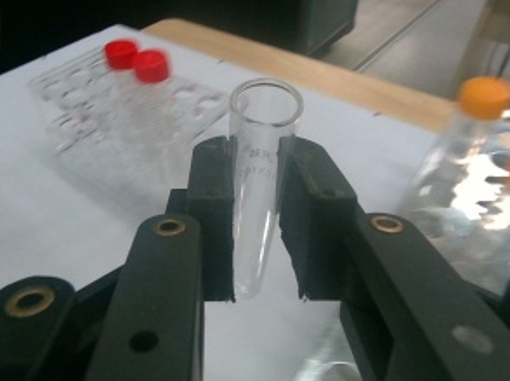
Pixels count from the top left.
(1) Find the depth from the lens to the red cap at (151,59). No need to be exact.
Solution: approximately 21 cm
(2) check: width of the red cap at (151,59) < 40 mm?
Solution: yes
